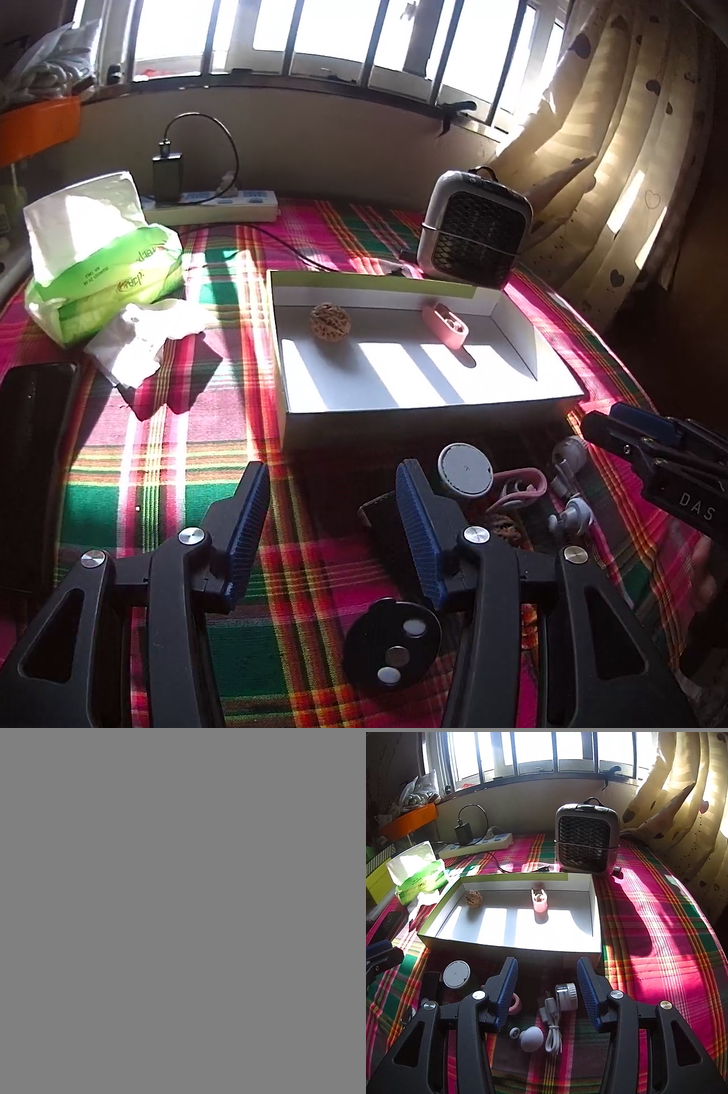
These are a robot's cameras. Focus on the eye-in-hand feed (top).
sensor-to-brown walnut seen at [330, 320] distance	25.0 cm
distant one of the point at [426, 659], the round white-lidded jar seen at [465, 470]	The round white-lidded jar seen at [465, 470]
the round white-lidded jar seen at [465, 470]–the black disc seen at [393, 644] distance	9.6 cm
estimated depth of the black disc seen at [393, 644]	10.9 cm
